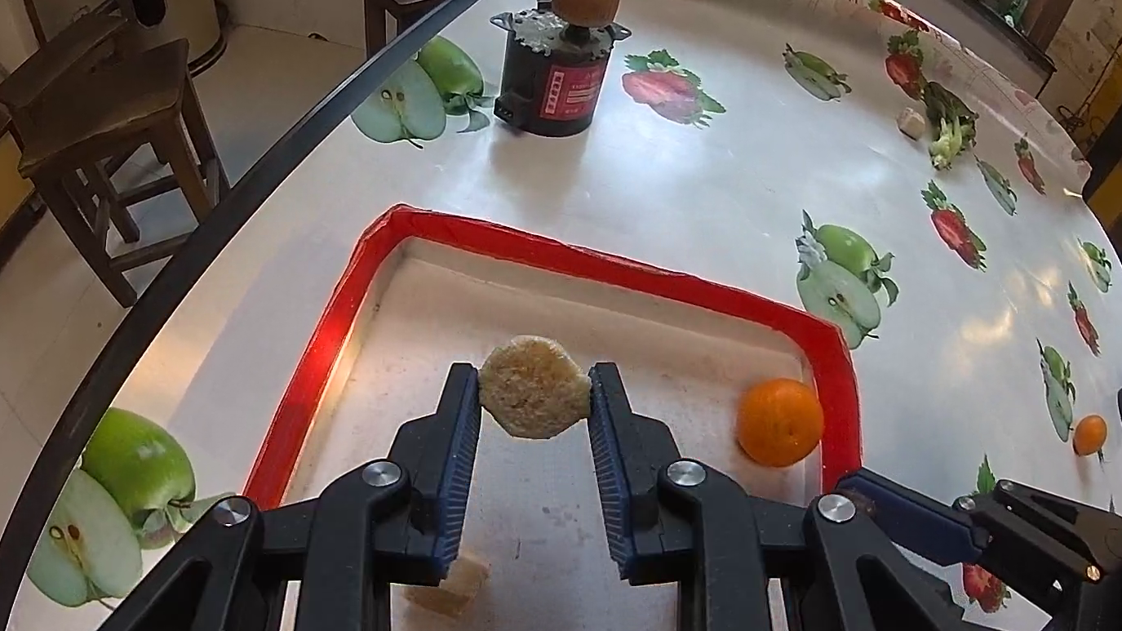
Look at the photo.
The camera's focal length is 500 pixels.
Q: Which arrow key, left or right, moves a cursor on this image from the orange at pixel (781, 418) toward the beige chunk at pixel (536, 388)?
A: Left
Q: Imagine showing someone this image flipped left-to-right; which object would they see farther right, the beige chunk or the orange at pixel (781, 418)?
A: The beige chunk
